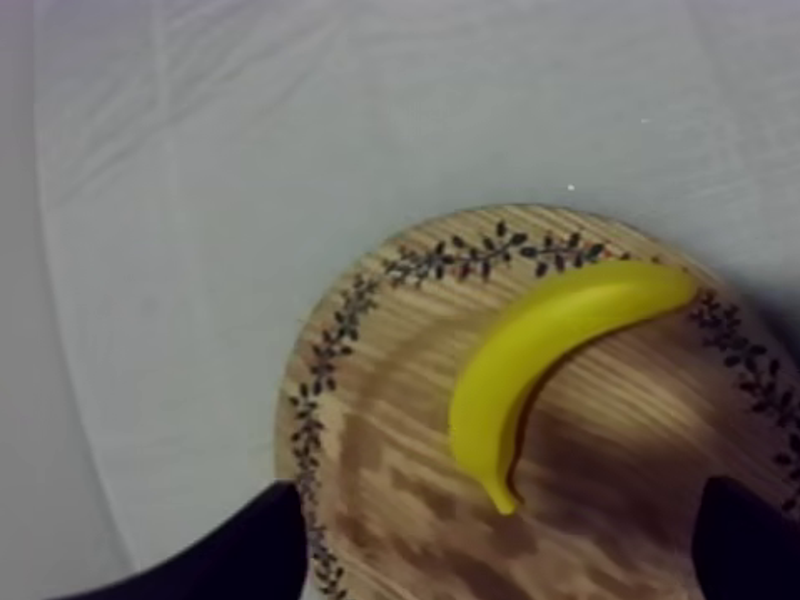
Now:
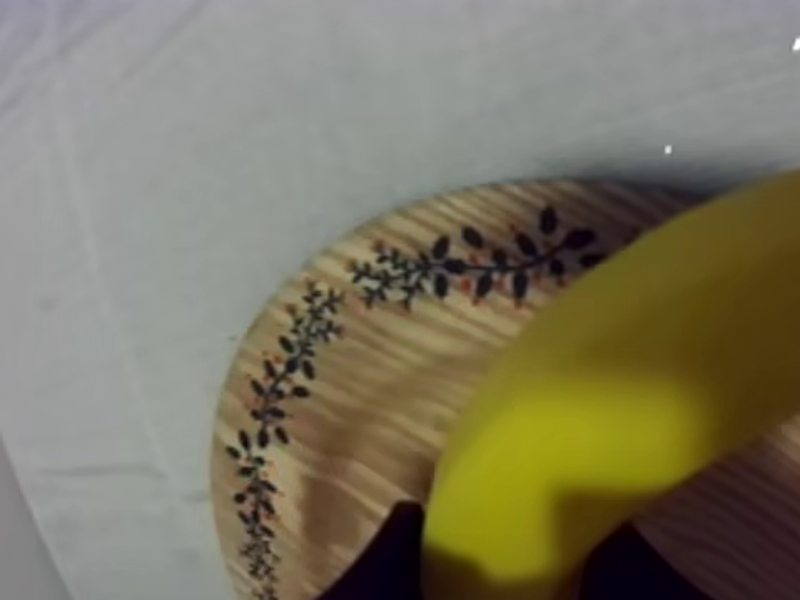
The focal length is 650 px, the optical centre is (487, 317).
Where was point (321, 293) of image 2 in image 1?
[364, 281]
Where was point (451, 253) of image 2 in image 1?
[445, 251]
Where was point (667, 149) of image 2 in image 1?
[570, 187]
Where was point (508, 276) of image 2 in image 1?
[479, 264]
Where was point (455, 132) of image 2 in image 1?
[449, 180]
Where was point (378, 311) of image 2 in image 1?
[400, 291]
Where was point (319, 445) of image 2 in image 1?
[357, 389]
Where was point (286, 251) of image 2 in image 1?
[340, 259]
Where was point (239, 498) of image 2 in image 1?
[295, 437]
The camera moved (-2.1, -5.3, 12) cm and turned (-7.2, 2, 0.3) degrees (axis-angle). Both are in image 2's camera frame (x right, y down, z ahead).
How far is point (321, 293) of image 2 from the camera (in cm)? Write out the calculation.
Same point in image 1: (364, 281)
Lens distortion: small
Without the rotation = (364, 281) rotated by (7.2, -2, -0.3) degrees = (338, 198)
Disparity in y = 198 − 293 = -95 px
Pixels from centre = 198 − 317 = -119 px
Depth = (focal length × move down − pixels from centre × move ahead) ÷ disparity = (650 × (-5.3) − (-119) × 12) ÷ (-95) = (-3445 − (-1428)) ÷ (-95) = -2017 ÷ (-95) = 21.2 cm
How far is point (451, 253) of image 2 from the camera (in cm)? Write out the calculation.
Same point in image 1: (445, 251)
Lens distortion: small
Without the rotation = (445, 251) rotated by (7.2, -2, -0.3) degrees = (420, 167)
Disparity in y = 167 − 253 = -86 px
Pixels from centre = 167 − 317 = -150 px
Depth = (focal length × move down − pixels from centre × move ahead) ÷ disparity = (650 × (-5.3) − (-150) × 12) ÷ (-86) = (-3445 − (-1800)) ÷ (-86) = -1645 ÷ (-86) = 19.1 cm
